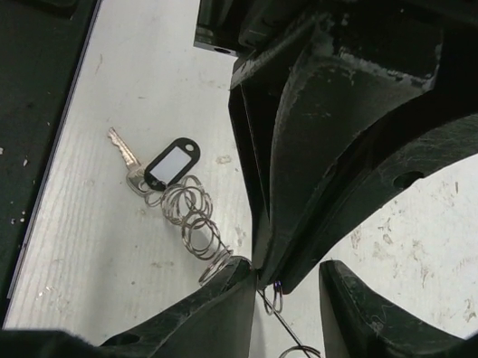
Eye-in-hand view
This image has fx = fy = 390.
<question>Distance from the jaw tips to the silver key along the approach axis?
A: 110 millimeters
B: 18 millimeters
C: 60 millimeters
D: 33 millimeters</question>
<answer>A</answer>
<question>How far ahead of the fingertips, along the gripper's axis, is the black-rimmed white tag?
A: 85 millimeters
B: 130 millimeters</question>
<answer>B</answer>
